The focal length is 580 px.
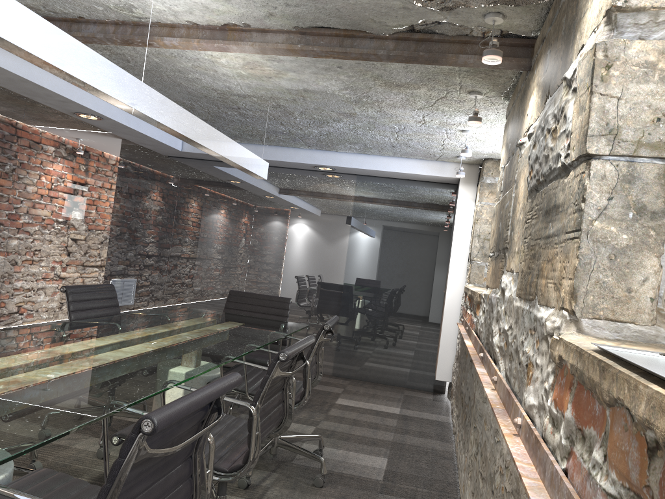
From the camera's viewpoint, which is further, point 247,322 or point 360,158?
point 360,158

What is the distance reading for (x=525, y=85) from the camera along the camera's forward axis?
2.45m

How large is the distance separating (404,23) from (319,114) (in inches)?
68.1

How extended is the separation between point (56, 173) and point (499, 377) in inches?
184

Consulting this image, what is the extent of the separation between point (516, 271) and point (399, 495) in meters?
1.52

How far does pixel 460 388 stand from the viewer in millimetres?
4097

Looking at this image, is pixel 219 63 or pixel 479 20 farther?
pixel 219 63

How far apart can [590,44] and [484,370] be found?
1407 mm

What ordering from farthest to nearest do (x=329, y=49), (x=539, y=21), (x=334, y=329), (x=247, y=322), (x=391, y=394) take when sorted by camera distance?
(x=334, y=329) > (x=391, y=394) > (x=247, y=322) > (x=329, y=49) > (x=539, y=21)

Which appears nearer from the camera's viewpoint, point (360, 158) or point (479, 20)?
point (479, 20)

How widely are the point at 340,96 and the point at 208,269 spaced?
9.93ft

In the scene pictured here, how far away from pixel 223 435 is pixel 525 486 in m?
1.40

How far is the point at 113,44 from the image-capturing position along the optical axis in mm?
2799

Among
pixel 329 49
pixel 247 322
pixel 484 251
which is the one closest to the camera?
pixel 329 49

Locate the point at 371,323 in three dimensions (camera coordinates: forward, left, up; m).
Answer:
(5.65, -0.39, -0.73)

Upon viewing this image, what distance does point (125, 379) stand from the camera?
5.88 feet

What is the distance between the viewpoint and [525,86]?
245cm

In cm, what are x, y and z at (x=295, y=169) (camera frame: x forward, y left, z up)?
(587, 38, 81)

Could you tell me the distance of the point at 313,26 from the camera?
8.33ft

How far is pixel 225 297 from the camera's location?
5.95 m

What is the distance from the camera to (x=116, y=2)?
8.24ft

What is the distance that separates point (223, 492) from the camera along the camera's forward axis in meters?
2.18

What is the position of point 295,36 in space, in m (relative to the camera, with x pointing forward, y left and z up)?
(2.59, 0.17, 0.96)
